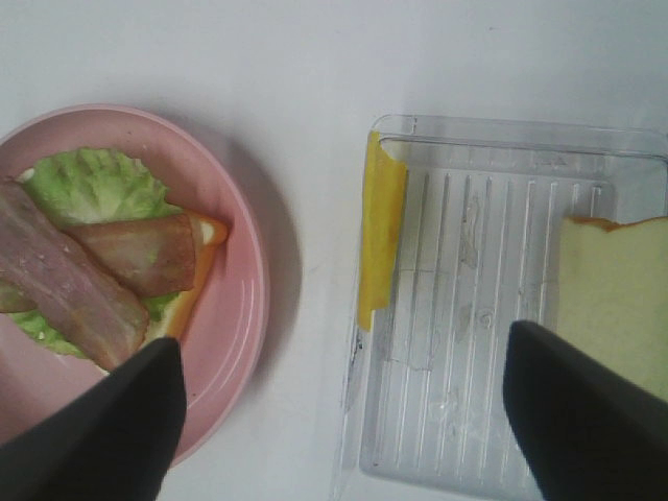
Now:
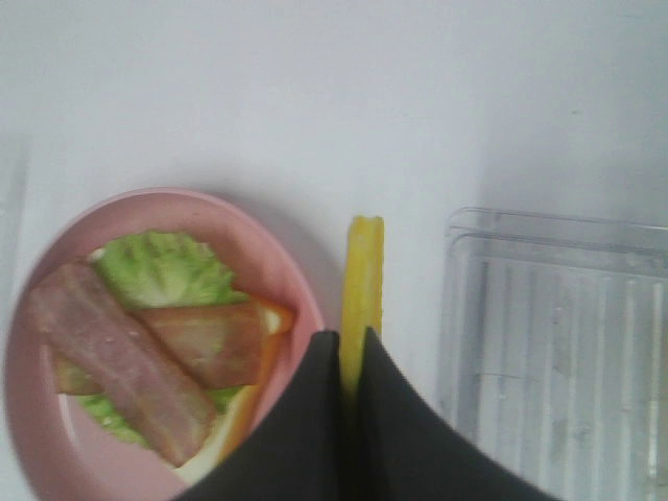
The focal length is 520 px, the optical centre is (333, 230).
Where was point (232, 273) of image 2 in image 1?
[166, 188]
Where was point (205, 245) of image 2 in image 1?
[138, 161]
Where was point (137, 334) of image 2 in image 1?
[70, 250]
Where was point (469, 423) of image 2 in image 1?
[387, 314]
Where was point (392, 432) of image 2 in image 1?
on the gripper
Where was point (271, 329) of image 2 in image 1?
[206, 239]
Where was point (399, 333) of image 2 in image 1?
[326, 239]
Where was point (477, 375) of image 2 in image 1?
[396, 272]
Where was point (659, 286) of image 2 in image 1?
[556, 184]
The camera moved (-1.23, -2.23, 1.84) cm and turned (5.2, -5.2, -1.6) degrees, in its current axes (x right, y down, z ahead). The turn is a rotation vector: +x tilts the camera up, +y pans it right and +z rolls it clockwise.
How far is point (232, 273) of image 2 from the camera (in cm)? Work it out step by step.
In image 1: (166, 188)
Lens distortion: small
Without the rotation = (166, 188) rotated by (-5.2, 5.2, 1.6) degrees = (218, 232)
Disparity in y = 232 - 273 = -41 px
Pixels from centre = 232 - 230 = 2 px
Depth = (focal length * move down - pixels from centre * move ahead) / disparity = (520 * (-2.23) - 2 * 1.84) / (-41) = (-1159.6 - 3.68) / (-41) = -1163.28 / (-41) = 28.4 cm
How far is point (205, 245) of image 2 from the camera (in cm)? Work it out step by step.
In image 1: (138, 161)
Lens distortion: small
Without the rotation = (138, 161) rotated by (-5.2, 5.2, 1.6) degrees = (193, 205)
Disparity in y = 205 - 245 = -40 px
Pixels from centre = 205 - 230 = -25 px
Depth = (focal length * move down - pixels from centre * move ahead) / disparity = (520 * (-2.23) - (-25) * 1.84) / (-40) = (-1159.6 - (-46)) / (-40) = -1113.6 / (-40) = 27.8 cm
